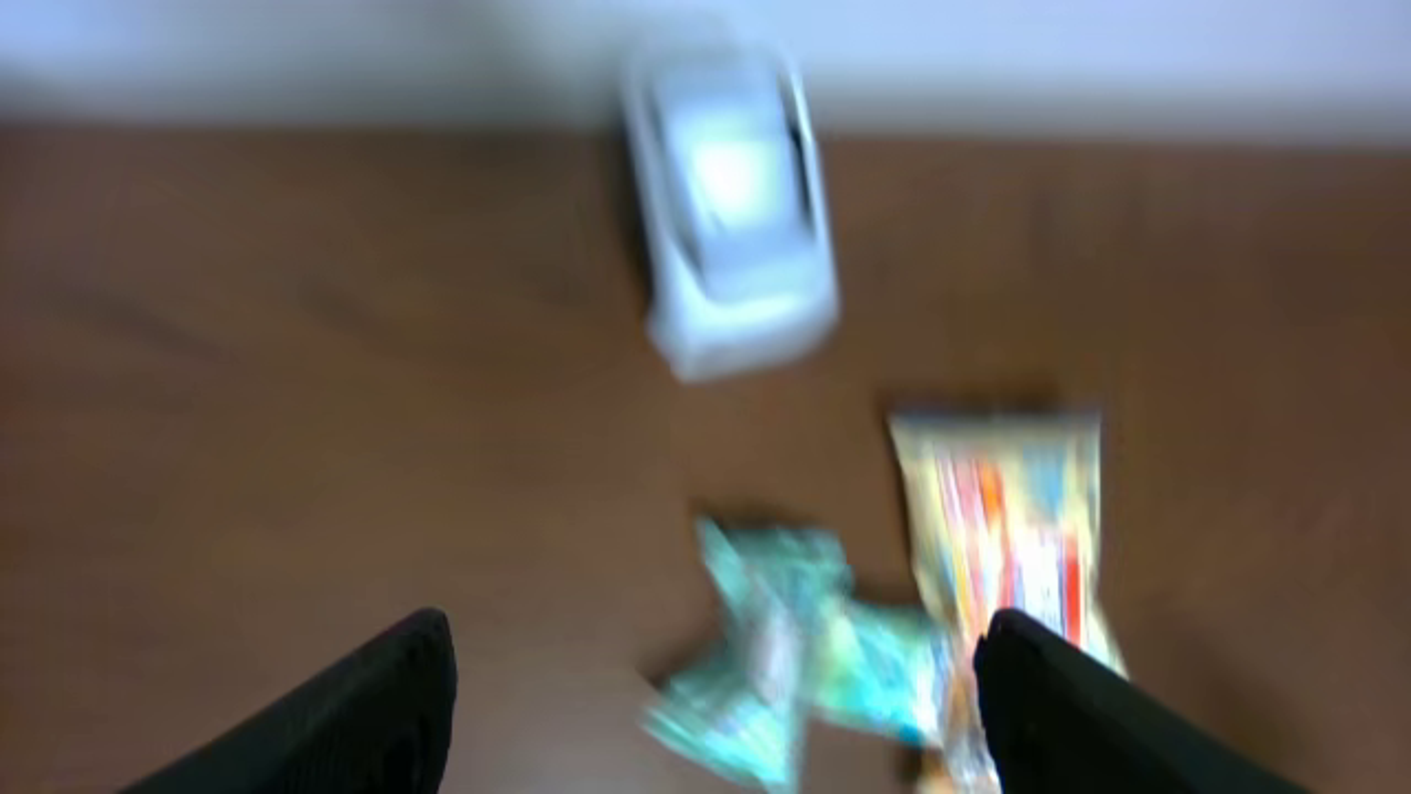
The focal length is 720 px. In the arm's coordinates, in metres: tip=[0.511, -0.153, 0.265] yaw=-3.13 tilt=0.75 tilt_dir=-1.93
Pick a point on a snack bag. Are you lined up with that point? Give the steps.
Snack bag: pixel (997, 473)
Going straight down, the gripper lands at: (528, 588)
Error right in the image ≈ 0.235 m
Error up in the image ≈ 0.060 m
Image right, in the arm's axes = (cos(yaw), sin(yaw)) = (cos(-3.13), sin(-3.13)) = (-1.000, -0.012)
Image up, in the arm's axes = (-sin(yaw), cos(yaw)) = (0.012, -1.000)
Move = error right * image right + error up * image up = 0.235 * (-1.000, -0.012) + 0.060 * (0.012, -1.000) = (-0.234, -0.063) m
Goal = tip + move = (0.511, -0.153) + (-0.234, -0.063) = (0.277, -0.216) m
Distance to move = sqrt((-0.234)^2 + (-0.063)^2) = 0.242 m
Lined up (within 0.02 m)? 0.242 >= 0.02, so no
